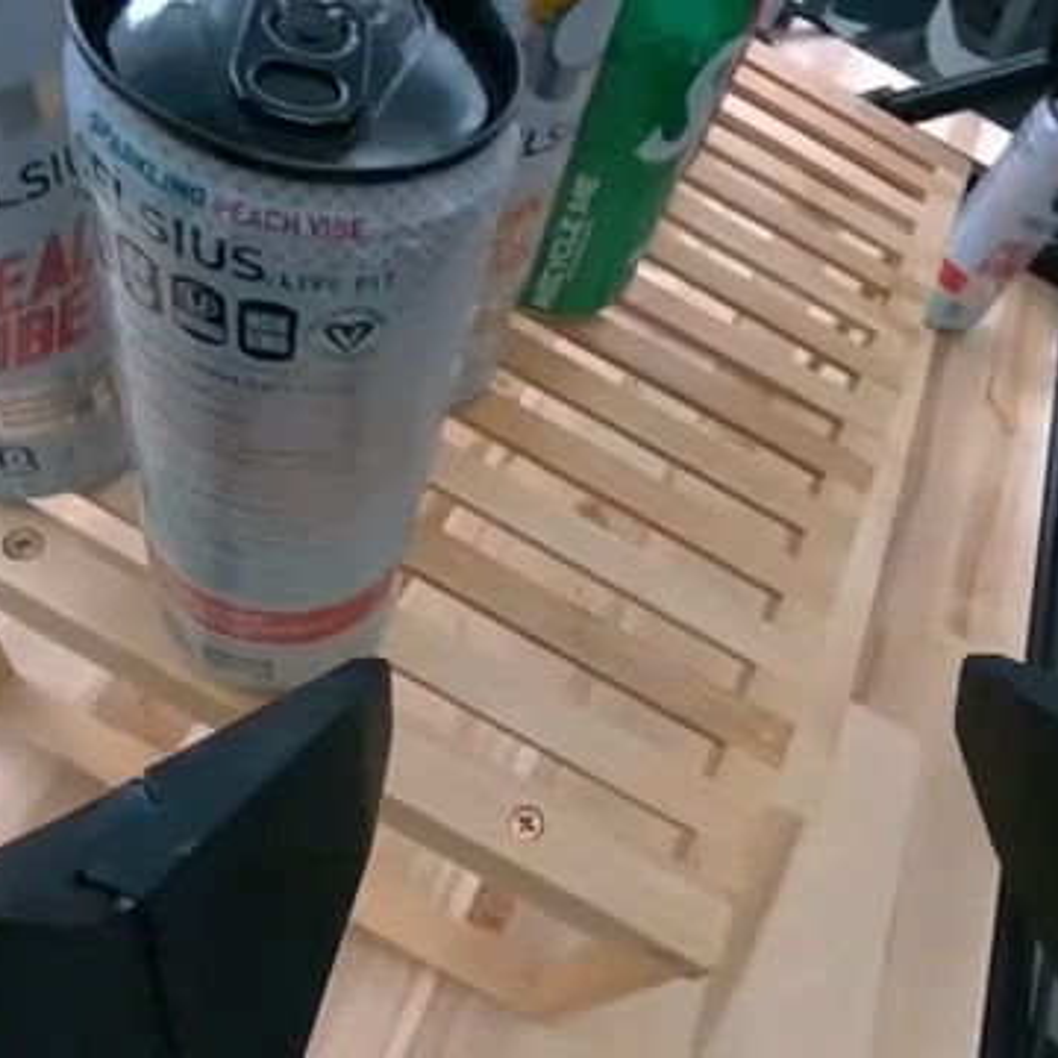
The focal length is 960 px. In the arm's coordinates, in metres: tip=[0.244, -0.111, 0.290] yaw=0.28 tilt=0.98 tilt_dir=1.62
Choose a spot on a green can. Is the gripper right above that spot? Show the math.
Green can: pixel (595, 210)
Spot straight below the gripper: (453, 938)
Offset right in the picture ≈ 0.016 m
Offset up in the picture ≈ 0.196 m
Picture right, in the arm's axes = (cos(yaw), sin(yaw)) = (cos(0.28), sin(0.28)) = (0.961, 0.276)
Picture up, in the arm's axes = (-sin(yaw), cos(yaw)) = (-0.276, 0.961)
Move = offset right × picture right + offset up × picture up = 0.016 × (0.961, 0.276) + 0.196 × (-0.276, 0.961) = (-0.039, 0.193) m
Goal = tip + move = (0.244, -0.111) + (-0.039, 0.193) = (0.205, 0.082) m
Length of the move = √((-0.039)² + 0.193²) = 0.197 m
Lined up (within 0.02 m)? 0.197 ≥ 0.02, so no
